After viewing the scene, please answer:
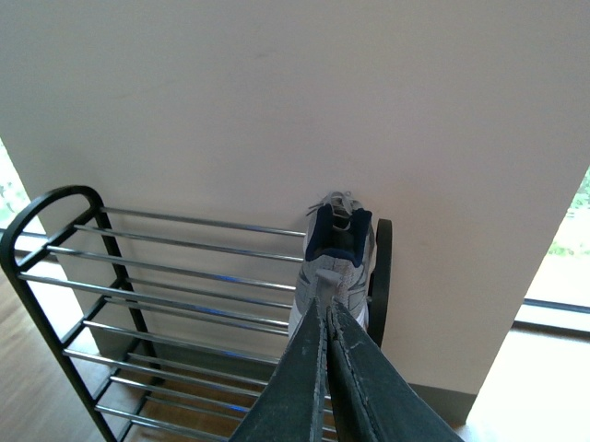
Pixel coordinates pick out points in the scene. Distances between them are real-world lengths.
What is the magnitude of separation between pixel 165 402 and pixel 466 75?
95.5 cm

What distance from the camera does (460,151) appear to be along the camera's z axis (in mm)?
515

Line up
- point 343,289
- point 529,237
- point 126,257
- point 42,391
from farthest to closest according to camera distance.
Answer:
point 42,391
point 126,257
point 529,237
point 343,289

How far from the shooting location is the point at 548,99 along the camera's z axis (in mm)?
460

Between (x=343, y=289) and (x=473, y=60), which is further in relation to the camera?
(x=473, y=60)

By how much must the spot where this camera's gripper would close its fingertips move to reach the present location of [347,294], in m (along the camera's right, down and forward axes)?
(0.043, 0.045, 0.257)

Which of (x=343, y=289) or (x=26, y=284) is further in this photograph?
(x=26, y=284)

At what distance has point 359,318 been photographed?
15.51 inches

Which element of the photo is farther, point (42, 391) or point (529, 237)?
point (42, 391)

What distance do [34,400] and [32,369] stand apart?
13.0 centimetres

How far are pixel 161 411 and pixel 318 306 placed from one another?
100.1 cm

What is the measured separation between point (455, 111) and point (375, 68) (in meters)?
0.12

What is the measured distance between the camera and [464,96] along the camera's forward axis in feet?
1.56

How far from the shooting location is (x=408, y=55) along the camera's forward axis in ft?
1.52

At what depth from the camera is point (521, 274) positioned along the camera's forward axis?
59.1 cm

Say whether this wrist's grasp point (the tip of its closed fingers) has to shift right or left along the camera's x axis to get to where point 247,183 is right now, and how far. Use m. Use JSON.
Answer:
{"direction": "left", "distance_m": 0.085}

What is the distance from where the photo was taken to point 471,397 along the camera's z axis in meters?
0.80

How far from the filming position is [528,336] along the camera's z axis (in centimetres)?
111.6

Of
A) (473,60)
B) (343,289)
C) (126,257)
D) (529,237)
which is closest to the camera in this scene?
(343,289)

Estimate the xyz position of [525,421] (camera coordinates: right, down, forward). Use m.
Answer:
(0.548, 0.468, 0.867)

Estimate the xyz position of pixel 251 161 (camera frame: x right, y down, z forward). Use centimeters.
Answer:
(-6.9, -10.0, 57.8)

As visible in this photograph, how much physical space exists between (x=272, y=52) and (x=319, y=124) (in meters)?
0.12

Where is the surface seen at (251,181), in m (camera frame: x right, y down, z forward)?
(-0.071, -0.070, 0.595)

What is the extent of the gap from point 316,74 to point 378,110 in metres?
0.10

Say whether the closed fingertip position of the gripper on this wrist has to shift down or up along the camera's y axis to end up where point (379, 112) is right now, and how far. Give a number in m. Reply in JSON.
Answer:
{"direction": "up", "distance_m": 0.178}

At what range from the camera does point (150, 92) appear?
55.2 cm

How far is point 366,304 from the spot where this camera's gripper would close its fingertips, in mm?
331
